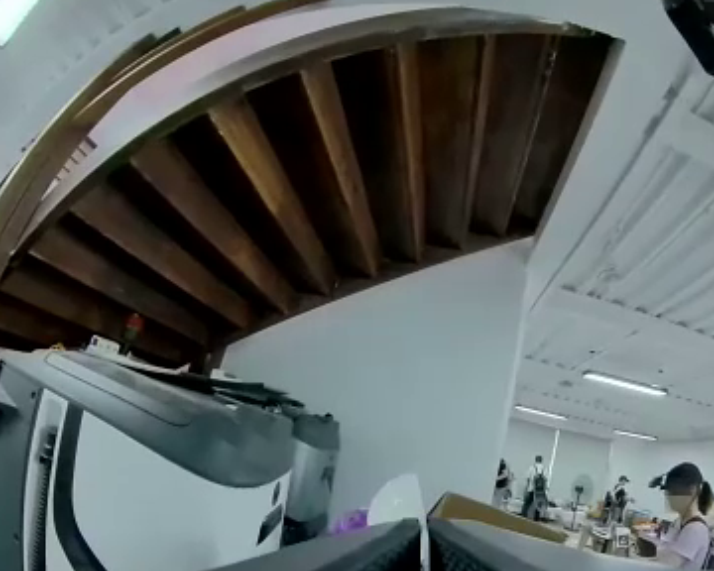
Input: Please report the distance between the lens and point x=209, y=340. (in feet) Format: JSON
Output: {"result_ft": 6.0}
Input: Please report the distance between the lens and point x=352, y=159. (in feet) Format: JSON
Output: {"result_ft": 4.0}
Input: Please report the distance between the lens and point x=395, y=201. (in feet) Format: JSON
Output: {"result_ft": 4.6}
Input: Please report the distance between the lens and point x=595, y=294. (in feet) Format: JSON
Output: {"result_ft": 6.7}
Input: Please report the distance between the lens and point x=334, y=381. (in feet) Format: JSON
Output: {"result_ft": 5.2}
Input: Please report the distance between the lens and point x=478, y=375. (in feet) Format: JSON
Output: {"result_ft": 4.8}
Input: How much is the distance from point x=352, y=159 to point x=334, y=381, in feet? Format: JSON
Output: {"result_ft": 3.5}
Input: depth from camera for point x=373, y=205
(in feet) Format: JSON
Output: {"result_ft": 4.9}
